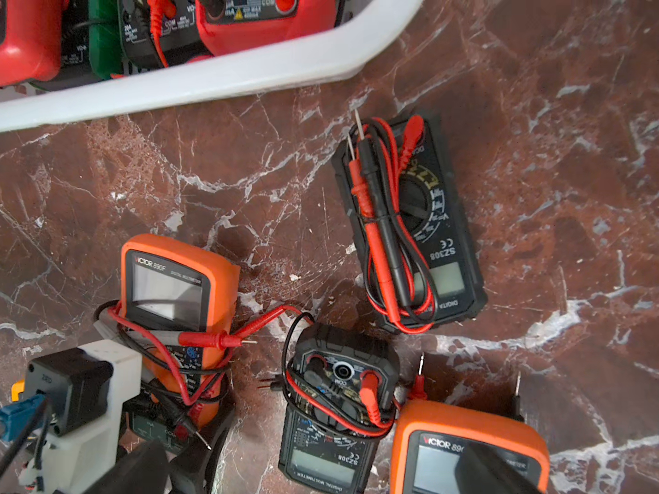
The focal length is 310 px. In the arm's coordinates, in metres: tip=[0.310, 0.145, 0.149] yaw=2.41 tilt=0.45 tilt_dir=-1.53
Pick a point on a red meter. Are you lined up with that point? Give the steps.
Red meter: at (238, 26)
Where the gripper would land: (366, 339)
Error right in the picture: about -0.067 m
Error up in the picture: about 0.162 m
Picture right, in the arm's axes = (cos(yaw), sin(yaw)) = (cos(2.41), sin(2.41)) = (-0.744, 0.668)
Picture up, in the arm's axes = (-sin(yaw), cos(yaw)) = (-0.668, -0.744)
Move = error right * picture right + error up * picture up = -0.067 * (-0.744, 0.668) + 0.162 * (-0.668, -0.744) = (-0.058, -0.165) m
Goal = tip + move = (0.310, 0.145) + (-0.058, -0.165) = (0.252, -0.020) m
Length of the move = sqrt((-0.058)^2 + (-0.165)^2) = 0.175 m
Lined up (within 0.02 m)? 0.175 >= 0.02, so no
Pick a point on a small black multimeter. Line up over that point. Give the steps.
Small black multimeter: at (327, 457)
Where the gripper would land: (366, 339)
Error right in the picture: about -0.025 m
Error up in the picture: about -0.083 m
Picture right, in the arm's axes = (cos(yaw), sin(yaw)) = (cos(2.41), sin(2.41)) = (-0.744, 0.668)
Picture up, in the arm's axes = (-sin(yaw), cos(yaw)) = (-0.668, -0.744)
Move = error right * picture right + error up * picture up = -0.025 * (-0.744, 0.668) + (-0.083) * (-0.668, -0.744) = (0.074, 0.045) m
Goal = tip + move = (0.310, 0.145) + (0.074, 0.045) = (0.384, 0.190) m
Length of the move = sqrt(0.074^2 + 0.045^2) = 0.087 m
Lined up to begin with (within 0.02 m)? 0.087 >= 0.02, so no
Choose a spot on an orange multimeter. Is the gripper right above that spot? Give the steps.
Orange multimeter: at (437, 429)
Where the gripper would land: (366, 339)
Error right in the picture: about 0.044 m
Error up in the picture: about -0.044 m
Picture right, in the arm's axes = (cos(yaw), sin(yaw)) = (cos(2.41), sin(2.41)) = (-0.744, 0.668)
Picture up, in the arm's axes = (-sin(yaw), cos(yaw)) = (-0.668, -0.744)
Move = error right * picture right + error up * picture up = 0.044 * (-0.744, 0.668) + (-0.044) * (-0.668, -0.744) = (-0.003, 0.062) m
Goal = tip + move = (0.310, 0.145) + (-0.003, 0.062) = (0.307, 0.207) m
Length of the move = sqrt((-0.003)^2 + 0.062^2) = 0.062 m
Lined up (within 0.02 m)? 0.062 >= 0.02, so no
